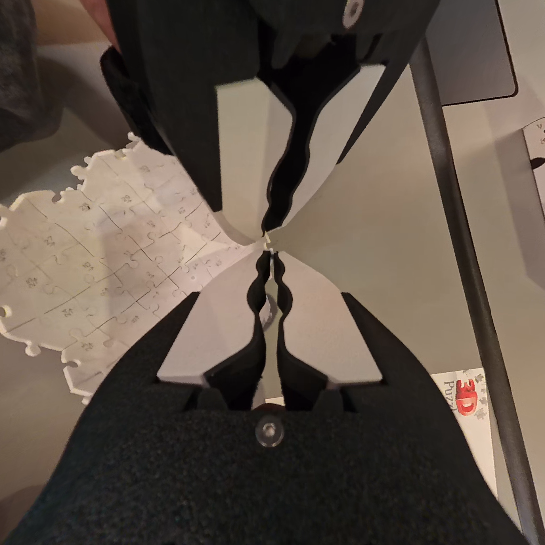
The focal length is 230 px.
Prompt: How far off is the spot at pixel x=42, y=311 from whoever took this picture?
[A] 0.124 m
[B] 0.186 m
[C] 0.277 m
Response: [A]

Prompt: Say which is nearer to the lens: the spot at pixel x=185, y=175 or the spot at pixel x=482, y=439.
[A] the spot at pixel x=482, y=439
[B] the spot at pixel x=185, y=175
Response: [B]

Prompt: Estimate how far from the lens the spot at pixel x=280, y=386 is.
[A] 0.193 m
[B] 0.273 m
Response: [A]

